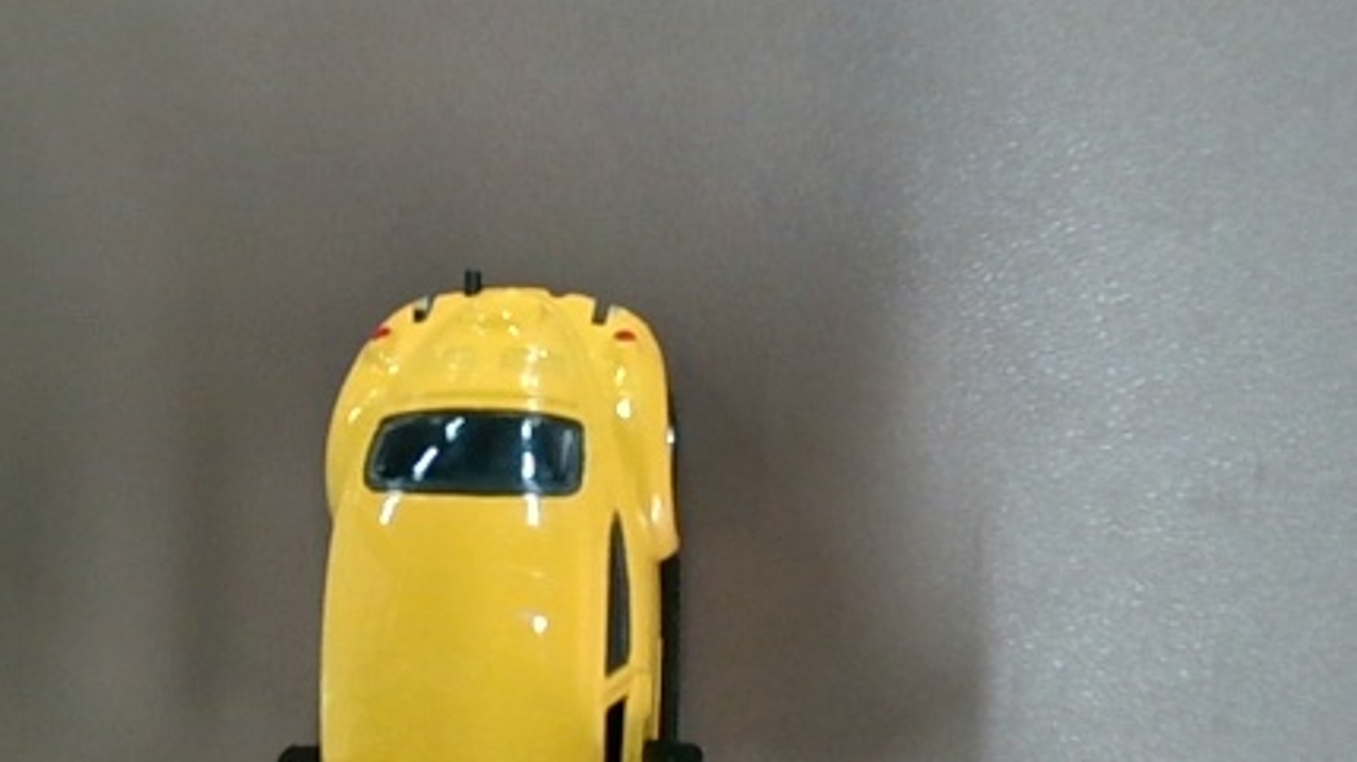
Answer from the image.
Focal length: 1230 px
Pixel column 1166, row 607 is 0.0 centimeters above the floor.
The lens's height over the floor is 16.8 centimeters.
